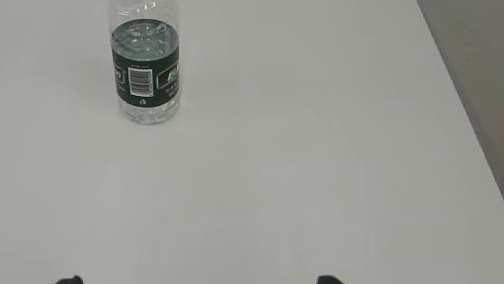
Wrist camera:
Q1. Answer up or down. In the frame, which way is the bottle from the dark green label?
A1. up

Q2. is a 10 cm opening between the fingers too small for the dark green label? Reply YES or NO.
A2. NO

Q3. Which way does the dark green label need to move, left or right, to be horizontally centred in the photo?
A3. right

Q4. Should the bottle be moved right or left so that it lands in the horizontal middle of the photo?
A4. right

